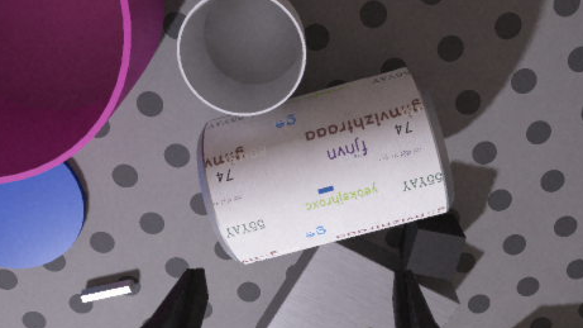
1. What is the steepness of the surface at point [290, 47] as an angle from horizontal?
0 deg
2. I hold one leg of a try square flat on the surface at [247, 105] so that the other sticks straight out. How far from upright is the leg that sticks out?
89 deg
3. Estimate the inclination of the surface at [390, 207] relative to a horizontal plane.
22 deg
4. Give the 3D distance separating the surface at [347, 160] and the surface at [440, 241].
9.6 cm
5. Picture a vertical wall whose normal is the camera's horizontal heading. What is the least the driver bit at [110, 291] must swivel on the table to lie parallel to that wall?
14 deg
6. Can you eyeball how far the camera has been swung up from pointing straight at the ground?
22 deg
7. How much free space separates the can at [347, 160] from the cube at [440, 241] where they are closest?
1.7 cm
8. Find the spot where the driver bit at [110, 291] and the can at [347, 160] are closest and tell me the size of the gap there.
8.6 cm
